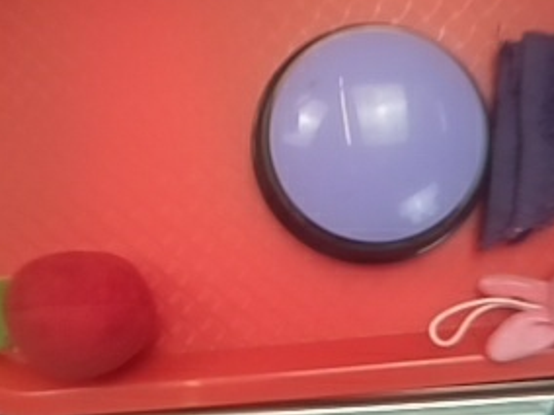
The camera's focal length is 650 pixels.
Pick the farther one: the lavender-blue button at [371, 117] or the orange tray.
Answer:
the orange tray
Estimate the lavender-blue button at [371, 117]'s real width, not how big it looks in the image.
Answer:
7.6 cm
Let me know the depth of the red plush fruit.
Answer:
20.2 cm
